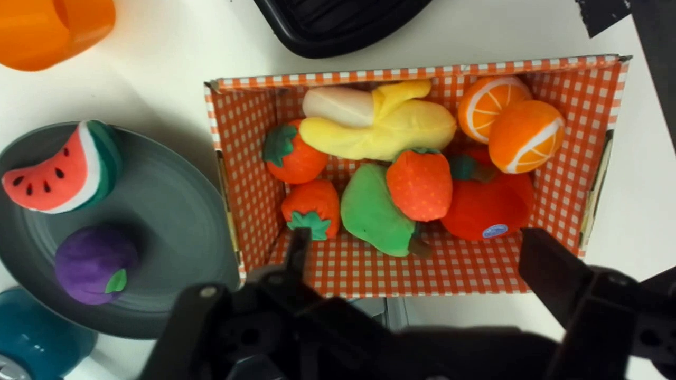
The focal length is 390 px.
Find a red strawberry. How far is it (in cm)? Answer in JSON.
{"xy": [420, 185], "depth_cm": 28.4}
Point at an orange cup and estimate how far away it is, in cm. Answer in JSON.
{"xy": [48, 34], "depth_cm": 30.9}
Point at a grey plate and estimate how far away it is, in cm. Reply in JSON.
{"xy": [174, 211], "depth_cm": 39.8}
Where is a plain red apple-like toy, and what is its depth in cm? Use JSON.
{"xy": [488, 208], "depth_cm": 29.6}
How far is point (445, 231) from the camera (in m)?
0.356
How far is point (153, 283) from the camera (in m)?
0.440
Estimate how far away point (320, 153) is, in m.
0.314
